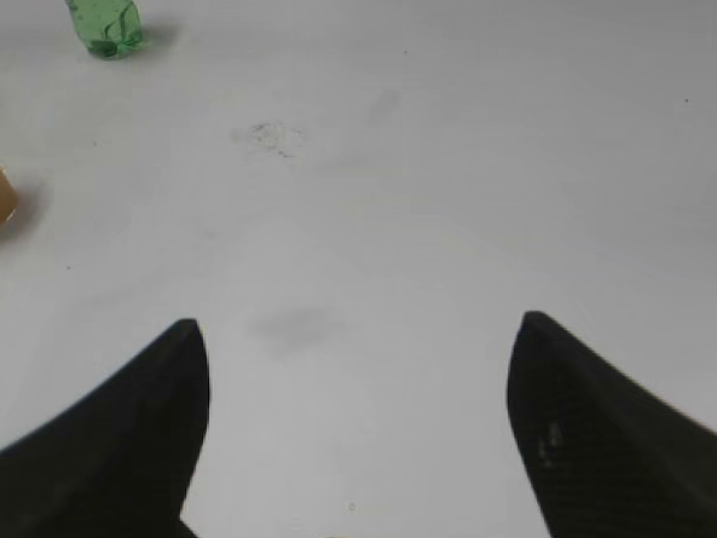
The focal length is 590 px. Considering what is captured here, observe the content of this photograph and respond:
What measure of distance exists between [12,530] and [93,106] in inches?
21.13

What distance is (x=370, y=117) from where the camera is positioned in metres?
0.489

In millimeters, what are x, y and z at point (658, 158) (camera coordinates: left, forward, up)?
(-222, 436, 82)

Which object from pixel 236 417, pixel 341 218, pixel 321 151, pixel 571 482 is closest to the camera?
pixel 571 482

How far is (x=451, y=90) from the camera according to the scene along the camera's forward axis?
0.501 meters

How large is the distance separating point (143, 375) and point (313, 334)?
28.1 cm

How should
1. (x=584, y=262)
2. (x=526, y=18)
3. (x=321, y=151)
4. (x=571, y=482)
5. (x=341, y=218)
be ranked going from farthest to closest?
(x=526, y=18) → (x=321, y=151) → (x=341, y=218) → (x=584, y=262) → (x=571, y=482)

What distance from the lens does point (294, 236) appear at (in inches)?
16.55

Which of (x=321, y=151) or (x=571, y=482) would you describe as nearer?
(x=571, y=482)

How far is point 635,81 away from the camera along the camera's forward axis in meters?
0.488

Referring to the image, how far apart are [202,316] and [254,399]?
7.1cm

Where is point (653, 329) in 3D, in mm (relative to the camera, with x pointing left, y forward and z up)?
(-177, 358, -36)

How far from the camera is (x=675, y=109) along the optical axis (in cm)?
46.5

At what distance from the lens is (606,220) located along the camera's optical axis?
0.407 m

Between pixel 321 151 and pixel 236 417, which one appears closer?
pixel 236 417

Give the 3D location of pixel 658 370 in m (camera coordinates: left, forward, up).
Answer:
(-0.172, 0.343, -0.058)

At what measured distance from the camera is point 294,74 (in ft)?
1.744

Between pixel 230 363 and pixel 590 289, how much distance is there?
230mm

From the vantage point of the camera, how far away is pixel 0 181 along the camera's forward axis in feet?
1.446

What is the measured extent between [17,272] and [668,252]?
44.2cm

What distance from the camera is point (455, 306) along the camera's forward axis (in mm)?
377

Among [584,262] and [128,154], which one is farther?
[128,154]
